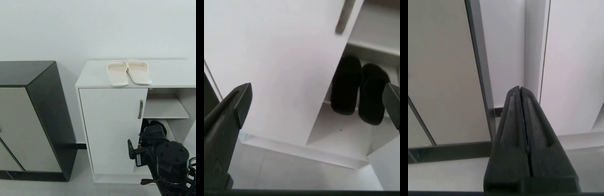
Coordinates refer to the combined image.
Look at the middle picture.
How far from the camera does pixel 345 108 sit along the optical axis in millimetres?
496

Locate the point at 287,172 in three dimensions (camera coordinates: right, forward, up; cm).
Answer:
(-5.8, 72.3, -30.5)

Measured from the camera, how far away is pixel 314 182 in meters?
0.712

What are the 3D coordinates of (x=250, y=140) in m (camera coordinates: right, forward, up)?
(-0.216, 0.761, -0.180)

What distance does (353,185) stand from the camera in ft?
2.317

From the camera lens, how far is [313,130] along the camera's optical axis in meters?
0.682

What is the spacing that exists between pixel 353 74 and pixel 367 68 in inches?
2.15

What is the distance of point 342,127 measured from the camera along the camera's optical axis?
2.263ft

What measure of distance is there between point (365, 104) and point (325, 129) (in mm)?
217

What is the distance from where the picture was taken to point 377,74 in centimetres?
53.1

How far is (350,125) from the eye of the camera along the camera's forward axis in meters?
0.695

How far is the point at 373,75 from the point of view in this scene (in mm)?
531
